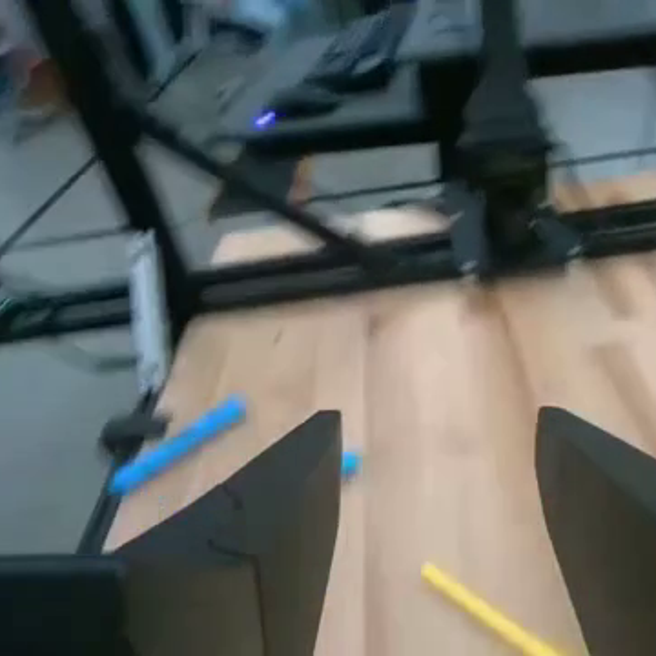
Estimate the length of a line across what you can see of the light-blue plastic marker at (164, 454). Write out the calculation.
True size ~ 12.4 cm
Endpoints: (110, 489), (243, 403)
Size in the image = sqrt((243 - 110)**2 + (489 - 403)**2) = 158 px
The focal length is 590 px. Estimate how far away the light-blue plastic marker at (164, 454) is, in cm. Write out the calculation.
Depth = focal length * true size / size in the image = 590 * 12.4 / 158 = 46.3 cm
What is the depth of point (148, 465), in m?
0.477
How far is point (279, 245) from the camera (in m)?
0.740
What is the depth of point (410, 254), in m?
0.670
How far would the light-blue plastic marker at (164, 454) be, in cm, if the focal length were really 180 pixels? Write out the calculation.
Depth = focal length * true size / size in the image = 180 * 12.4 / 158 = 14.1 cm
